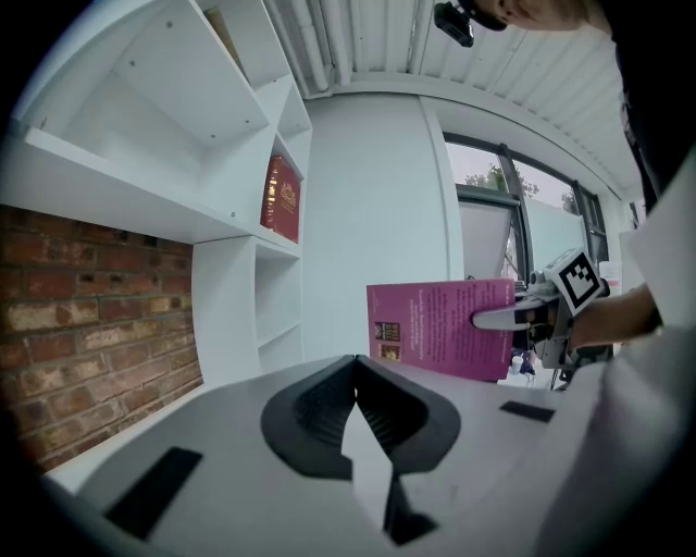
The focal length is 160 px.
From the viewpoint of this photo, the spot at (325, 254) is 93.7 centimeters away.
The depth of the spot at (228, 246) is 33.4 centimeters.
The depth of the spot at (398, 339) is 27.1 centimeters.
The spot at (288, 210) lies at roughly 53.1 centimeters from the camera.
